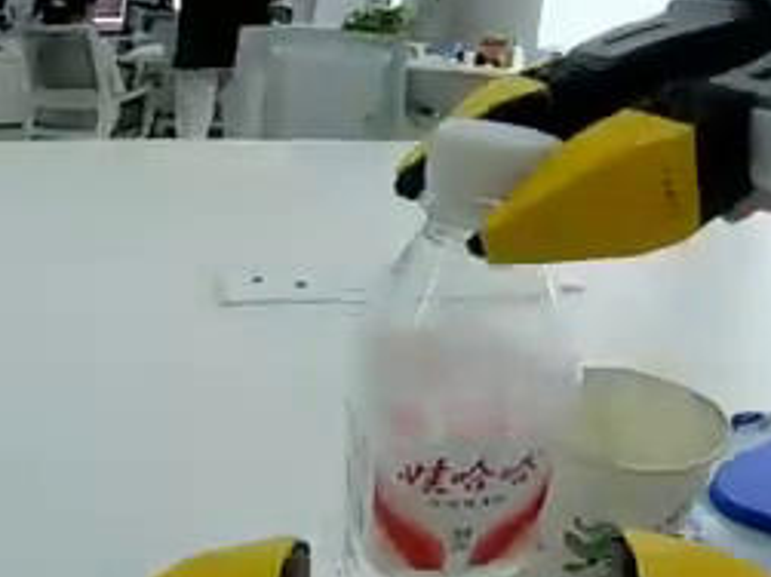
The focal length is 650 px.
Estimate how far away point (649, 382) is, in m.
0.238
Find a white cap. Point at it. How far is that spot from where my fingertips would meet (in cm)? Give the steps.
Where the fingertips would meet: pixel (446, 506), depth ≈ 12.4 cm
White cap: pixel (477, 164), depth ≈ 13.4 cm
Ahead = object depth − fingertip depth = 13.4 − 12.4 = 1.0 cm
Right of the fingertips ≈ 0.6 cm
Down from the fingertips ≈ -7.0 cm
Distance = √(ahead² + right² + down²) = √(1.0² + 0.6² + (-7.0)²) = 7.1 cm
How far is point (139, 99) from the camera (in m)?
2.694
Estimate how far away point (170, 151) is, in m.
0.844
